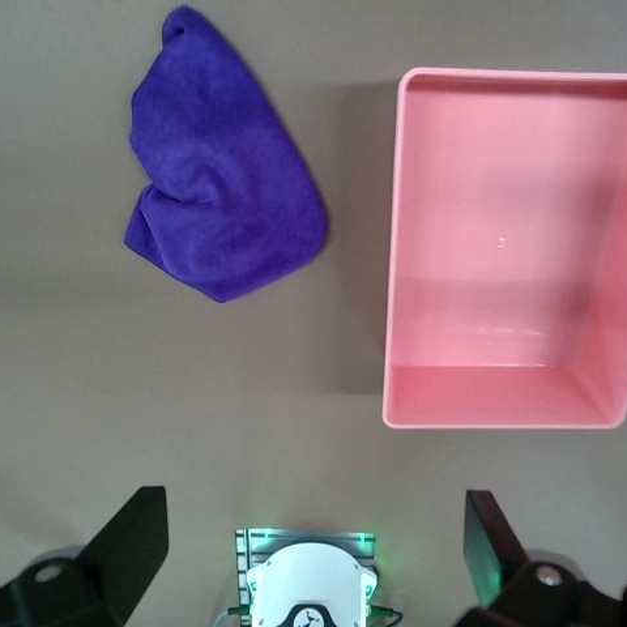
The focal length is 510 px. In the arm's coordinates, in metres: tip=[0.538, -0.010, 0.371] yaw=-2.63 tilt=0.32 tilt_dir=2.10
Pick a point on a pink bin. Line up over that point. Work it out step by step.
Pink bin: at (547, 186)
Going straight down, the gripper lands at: (337, 214)
Error right in the image ≈ 0.204 m
Error up in the image ≈ 0.029 m
Image right, in the arm's axes = (cos(yaw), sin(yaw)) = (cos(-2.63), sin(-2.63)) = (-0.872, -0.490)
Image up, in the arm's axes = (-sin(yaw), cos(yaw)) = (0.490, -0.872)
Move = error right × image right + error up × image up = 0.204 × (-0.872, -0.490) + 0.029 × (0.490, -0.872) = (-0.164, -0.125) m
Goal = tip + move = (0.538, -0.010) + (-0.164, -0.125) = (0.374, -0.135) m
Distance to move = √((-0.164)² + (-0.125)²) = 0.206 m
Lined up before moving (within 0.02 m)? 0.206 ≥ 0.02, so no
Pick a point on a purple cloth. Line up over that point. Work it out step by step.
Purple cloth: at (227, 218)
Going straight down, the gripper lands at: (337, 214)
Error right in the image ≈ -0.104 m
Error up in the image ≈ 0.003 m
Image right, in the arm's axes = (cos(yaw), sin(yaw)) = (cos(-2.63), sin(-2.63)) = (-0.872, -0.490)
Image up, in the arm's axes = (-sin(yaw), cos(yaw)) = (0.490, -0.872)
Move = error right × image right + error up × image up = -0.104 × (-0.872, -0.490) + 0.003 × (0.490, -0.872) = (0.092, 0.048) m
Goal = tip + move = (0.538, -0.010) + (0.092, 0.048) = (0.630, 0.038) m
Distance to move = √(0.092² + 0.048²) = 0.104 m
Lined up before moving (within 0.02 m)? 0.104 ≥ 0.02, so no
